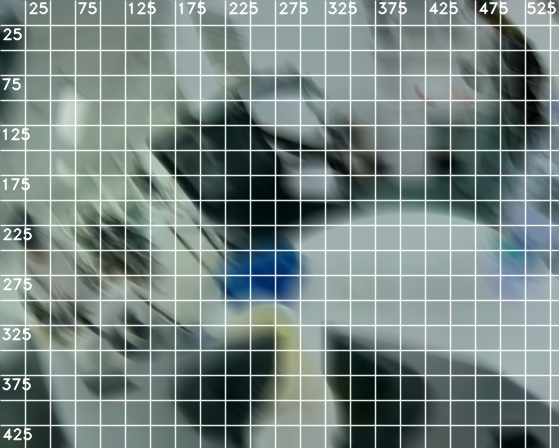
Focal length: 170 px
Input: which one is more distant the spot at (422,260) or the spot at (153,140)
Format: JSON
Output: {"value": "spot at (153,140)"}
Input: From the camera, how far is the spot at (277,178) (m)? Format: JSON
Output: {"value_m": 0.888}
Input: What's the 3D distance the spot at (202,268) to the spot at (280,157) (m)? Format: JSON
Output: {"value_m": 1.581}
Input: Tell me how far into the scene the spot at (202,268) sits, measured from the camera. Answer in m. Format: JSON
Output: {"value_m": 1.885}
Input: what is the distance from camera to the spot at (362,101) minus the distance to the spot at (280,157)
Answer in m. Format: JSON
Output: {"value_m": 0.690}
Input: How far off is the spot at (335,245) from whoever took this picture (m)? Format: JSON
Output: {"value_m": 0.254}
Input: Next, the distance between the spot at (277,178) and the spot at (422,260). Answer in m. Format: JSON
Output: {"value_m": 0.791}
